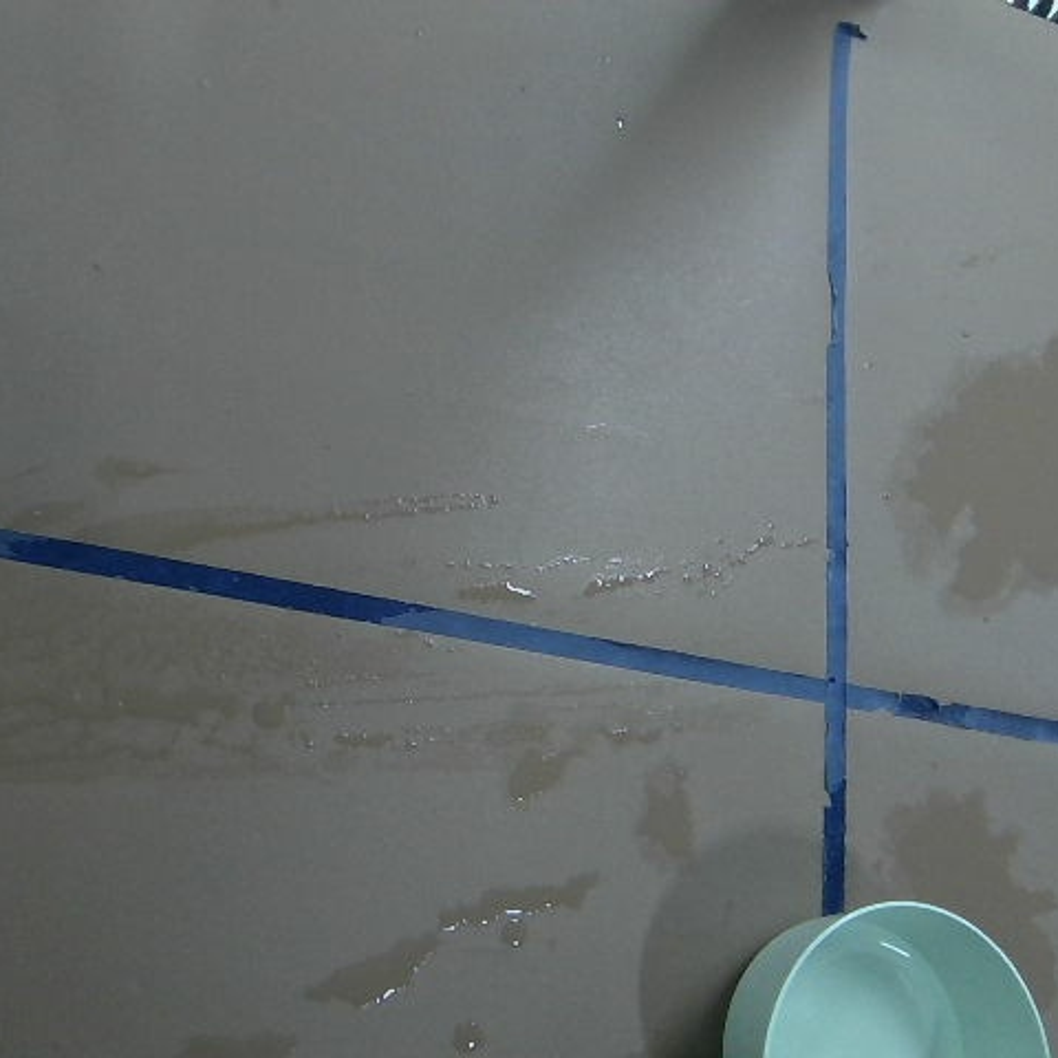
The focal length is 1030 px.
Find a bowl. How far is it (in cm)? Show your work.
Location: (889, 997)
Opposite edges: (739, 979), (1023, 979)
Apparent span = 1023 − 739 = 284 px
Real span ≈ 10.3 cm
Distance from the camera = focal length × real span ÷ apparent span = 1030 × 10.3 ÷ 284 = 37.4 cm
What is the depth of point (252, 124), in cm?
41.0
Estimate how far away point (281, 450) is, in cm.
38.2
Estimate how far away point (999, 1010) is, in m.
0.378
